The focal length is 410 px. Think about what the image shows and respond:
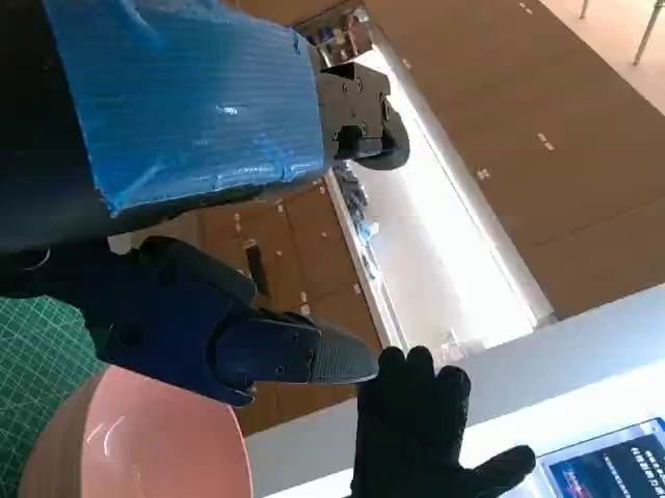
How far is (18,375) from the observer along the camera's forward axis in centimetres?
30.1

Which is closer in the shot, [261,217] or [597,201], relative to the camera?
[597,201]

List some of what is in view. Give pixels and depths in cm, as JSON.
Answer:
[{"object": "blue screen", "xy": [613, 461], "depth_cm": 88.2}]

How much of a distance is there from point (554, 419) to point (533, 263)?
85.1 centimetres

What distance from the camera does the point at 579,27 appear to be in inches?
110.88

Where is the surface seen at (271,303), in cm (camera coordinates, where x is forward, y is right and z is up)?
(196.7, -28.7, -25.0)

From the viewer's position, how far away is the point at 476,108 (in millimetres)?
2133

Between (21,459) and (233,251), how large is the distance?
194.3 cm

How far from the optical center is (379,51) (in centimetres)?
295.5

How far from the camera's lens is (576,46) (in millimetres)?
2103

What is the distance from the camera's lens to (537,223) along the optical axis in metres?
1.71

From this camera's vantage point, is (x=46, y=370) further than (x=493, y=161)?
No

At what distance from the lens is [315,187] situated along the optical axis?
225.2 centimetres

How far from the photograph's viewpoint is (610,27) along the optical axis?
2.73 metres

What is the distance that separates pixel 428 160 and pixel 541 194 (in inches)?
34.41

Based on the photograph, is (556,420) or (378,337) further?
(378,337)

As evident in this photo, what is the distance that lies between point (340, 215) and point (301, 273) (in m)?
0.37

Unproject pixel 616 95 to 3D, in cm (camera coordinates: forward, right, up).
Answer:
(187.2, 132.5, 72.4)
